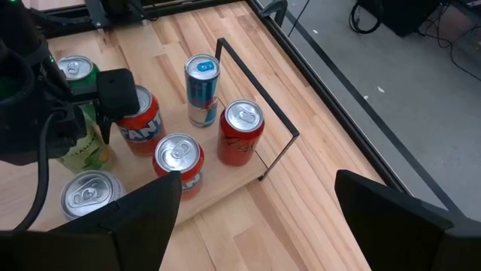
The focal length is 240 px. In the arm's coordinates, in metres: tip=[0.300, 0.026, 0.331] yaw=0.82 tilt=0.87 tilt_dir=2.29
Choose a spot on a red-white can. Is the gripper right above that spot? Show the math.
Red-white can: pixel (179, 157)
Where the gripper would land: (220, 246)
Gap right in the image ≈ -0.063 m
Gap up in the image ≈ 0.086 m
Image right, in the arm's axes = (cos(yaw), sin(yaw)) = (cos(0.82), sin(0.82)) = (0.682, 0.731)
Image up, in the arm's axes = (-sin(yaw), cos(yaw)) = (-0.731, 0.682)
Move = gap right · image right + gap up · image up = -0.063 · (0.682, 0.731) + 0.086 · (-0.731, 0.682) = (-0.106, 0.013) m
Target = tip + move = (0.300, 0.026) + (-0.106, 0.013) = (0.194, 0.039) m
Distance to move = √((-0.106)² + 0.013²) = 0.107 m
Lined up (within 0.02 m)? 0.107 ≥ 0.02, so no
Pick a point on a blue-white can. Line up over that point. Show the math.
Blue-white can: pixel (201, 86)
Where the gripper would land: (220, 246)
Gap right in the image ≈ -0.045 m
Gap up in the image ≈ 0.204 m
Image right, in the arm's axes = (cos(yaw), sin(yaw)) = (cos(0.82), sin(0.82)) = (0.682, 0.731)
Image up, in the arm's axes = (-sin(yaw), cos(yaw)) = (-0.731, 0.682)
Move = gap right · image right + gap up · image up = -0.045 · (0.682, 0.731) + 0.204 · (-0.731, 0.682) = (-0.180, 0.106) m
Target = tip + move = (0.300, 0.026) + (-0.180, 0.106) = (0.120, 0.132) m
Distance to move = √((-0.180)² + 0.106²) = 0.209 m
Already lined up (within 0.02 m)? 0.209 ≥ 0.02, so no
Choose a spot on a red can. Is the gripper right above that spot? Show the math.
Red can: pixel (240, 132)
Where the gripper would land: (220, 246)
Gap right in the image ≈ 0.014 m
Gap up in the image ≈ 0.129 m
Image right, in the arm's axes = (cos(yaw), sin(yaw)) = (cos(0.82), sin(0.82)) = (0.682, 0.731)
Image up, in the arm's axes = (-sin(yaw), cos(yaw)) = (-0.731, 0.682)
Move = gap right · image right + gap up · image up = 0.014 · (0.682, 0.731) + 0.129 · (-0.731, 0.682) = (-0.085, 0.098) m
Target = tip + move = (0.300, 0.026) + (-0.085, 0.098) = (0.215, 0.124) m
Distance to move = √((-0.085)² + 0.098²) = 0.130 m
Lined up (within 0.02 m)? 0.130 ≥ 0.02, so no
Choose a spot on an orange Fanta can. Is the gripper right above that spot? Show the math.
Orange Fanta can: pixel (143, 120)
Where the gripper would land: (220, 246)
Gap right in the image ≈ -0.118 m
Gap up in the image ≈ 0.141 m
Image right, in the arm's axes = (cos(yaw), sin(yaw)) = (cos(0.82), sin(0.82)) = (0.682, 0.731)
Image up, in the arm's axes = (-sin(yaw), cos(yaw)) = (-0.731, 0.682)
Move = gap right · image right + gap up · image up = -0.118 · (0.682, 0.731) + 0.141 · (-0.731, 0.682) = (-0.184, 0.010) m
Target = tip + move = (0.300, 0.026) + (-0.184, 0.010) = (0.116, 0.036) m
Distance to move = √((-0.184)² + 0.010²) = 0.184 m
Lined up (within 0.02 m)? 0.184 ≥ 0.02, so no
